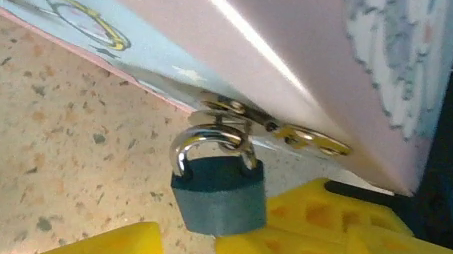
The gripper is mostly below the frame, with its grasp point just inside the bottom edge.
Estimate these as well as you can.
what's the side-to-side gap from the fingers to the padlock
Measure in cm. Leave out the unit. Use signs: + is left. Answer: +0.8
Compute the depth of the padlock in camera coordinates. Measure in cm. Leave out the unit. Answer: 9.4
